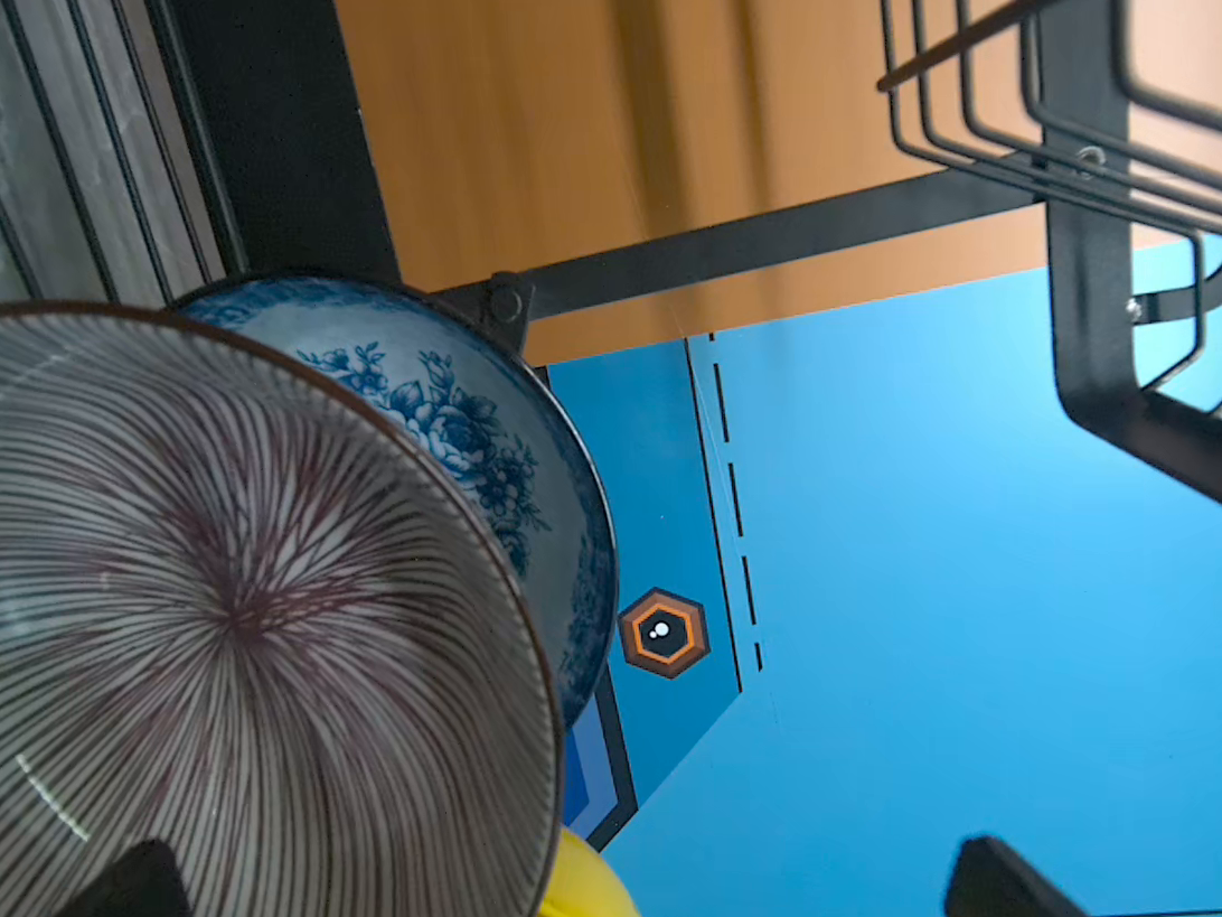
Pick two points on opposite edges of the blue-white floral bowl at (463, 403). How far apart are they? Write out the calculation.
Real size: about 9.0 cm
Opposite edges: (295, 277), (613, 616)
Apparent size = sqrt((613 - 295)^2 + (616 - 277)^2) = 465 px
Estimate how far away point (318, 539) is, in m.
0.14
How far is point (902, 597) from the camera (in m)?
0.35
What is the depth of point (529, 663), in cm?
9.7
